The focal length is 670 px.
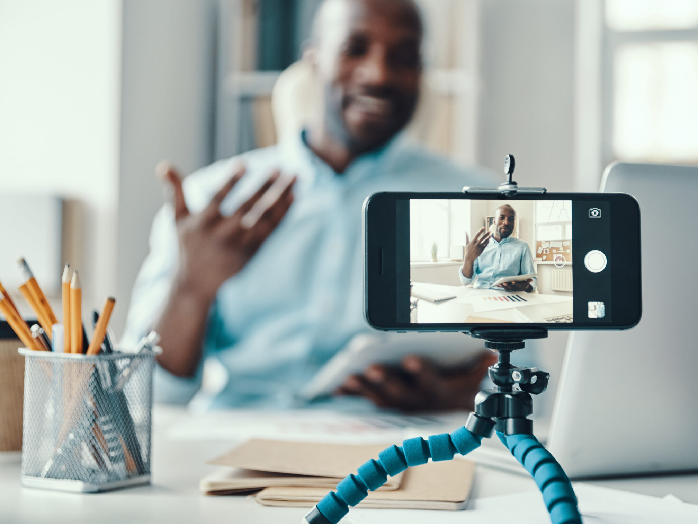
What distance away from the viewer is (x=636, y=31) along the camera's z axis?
1728mm

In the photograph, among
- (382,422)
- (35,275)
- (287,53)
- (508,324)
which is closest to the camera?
(508,324)

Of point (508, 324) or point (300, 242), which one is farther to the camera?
point (300, 242)

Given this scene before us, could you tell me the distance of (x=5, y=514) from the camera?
48 cm

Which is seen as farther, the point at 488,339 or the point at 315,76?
the point at 315,76

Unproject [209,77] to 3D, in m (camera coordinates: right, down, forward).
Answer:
(-0.42, -0.55, 2.02)

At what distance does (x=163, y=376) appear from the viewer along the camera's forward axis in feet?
4.93

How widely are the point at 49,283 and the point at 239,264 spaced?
510 mm

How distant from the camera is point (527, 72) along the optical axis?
1.98 m

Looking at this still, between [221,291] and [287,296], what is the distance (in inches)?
7.1

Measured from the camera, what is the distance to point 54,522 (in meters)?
0.46

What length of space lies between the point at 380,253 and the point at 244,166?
114 cm

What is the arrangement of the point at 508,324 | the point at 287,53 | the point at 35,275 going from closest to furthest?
the point at 508,324 → the point at 35,275 → the point at 287,53

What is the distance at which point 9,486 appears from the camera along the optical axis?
1.84 ft

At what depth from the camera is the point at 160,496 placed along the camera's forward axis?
1.74 feet

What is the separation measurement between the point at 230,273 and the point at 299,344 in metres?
0.37

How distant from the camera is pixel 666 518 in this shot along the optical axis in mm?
469

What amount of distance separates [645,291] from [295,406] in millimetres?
992

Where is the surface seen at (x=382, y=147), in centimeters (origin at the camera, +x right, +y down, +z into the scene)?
(10, -33, 192)

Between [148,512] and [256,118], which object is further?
[256,118]

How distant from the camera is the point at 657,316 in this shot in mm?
537

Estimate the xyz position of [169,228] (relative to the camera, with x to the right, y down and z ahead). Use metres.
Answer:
(-0.44, -0.08, 1.69)

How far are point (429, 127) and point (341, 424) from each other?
4.03 feet
